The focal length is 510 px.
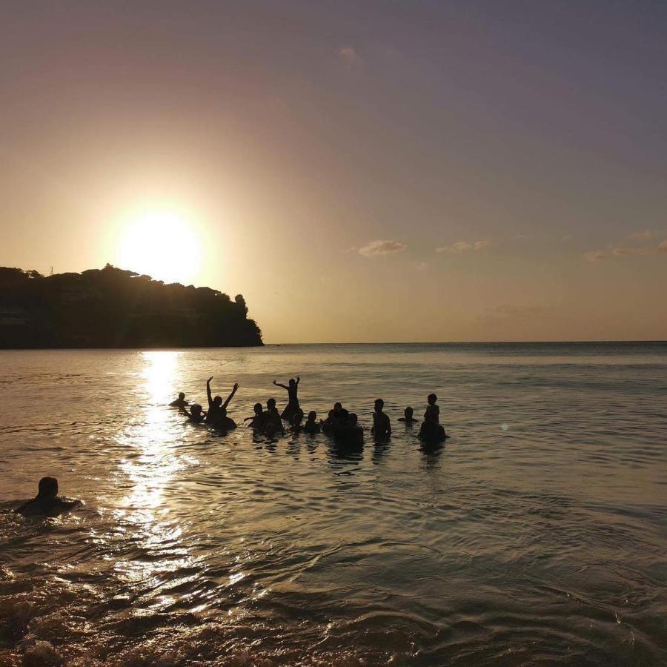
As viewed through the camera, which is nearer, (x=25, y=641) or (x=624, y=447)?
(x=25, y=641)

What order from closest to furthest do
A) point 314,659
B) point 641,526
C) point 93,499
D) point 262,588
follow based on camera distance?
point 314,659 < point 262,588 < point 641,526 < point 93,499

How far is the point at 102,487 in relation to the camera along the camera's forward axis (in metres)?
12.9

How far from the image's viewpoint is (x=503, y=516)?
10.4 metres

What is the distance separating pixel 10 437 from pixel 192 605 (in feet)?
56.2

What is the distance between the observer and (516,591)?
7.15 m

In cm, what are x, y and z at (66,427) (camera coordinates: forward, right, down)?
(2273, -1192, 421)

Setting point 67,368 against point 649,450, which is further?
point 67,368

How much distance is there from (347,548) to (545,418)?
20025 millimetres

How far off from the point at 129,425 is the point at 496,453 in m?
16.3

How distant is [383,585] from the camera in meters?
7.37

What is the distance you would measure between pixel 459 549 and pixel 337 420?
10.0 metres

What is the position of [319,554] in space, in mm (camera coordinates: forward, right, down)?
(8539, -242, 3706)

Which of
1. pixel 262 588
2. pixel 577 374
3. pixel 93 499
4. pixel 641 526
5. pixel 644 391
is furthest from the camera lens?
pixel 577 374

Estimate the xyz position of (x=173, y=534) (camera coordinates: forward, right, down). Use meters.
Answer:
(9.41, -2.96, 3.72)

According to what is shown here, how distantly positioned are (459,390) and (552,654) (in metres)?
37.3

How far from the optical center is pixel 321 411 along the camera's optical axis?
95.7 ft

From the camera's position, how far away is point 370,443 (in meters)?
18.9

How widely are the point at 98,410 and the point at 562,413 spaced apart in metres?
25.9

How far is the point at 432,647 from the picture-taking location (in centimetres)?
584

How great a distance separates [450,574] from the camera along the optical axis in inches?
303

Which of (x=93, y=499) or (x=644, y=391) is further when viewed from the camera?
(x=644, y=391)

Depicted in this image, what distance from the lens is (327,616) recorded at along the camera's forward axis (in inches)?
256
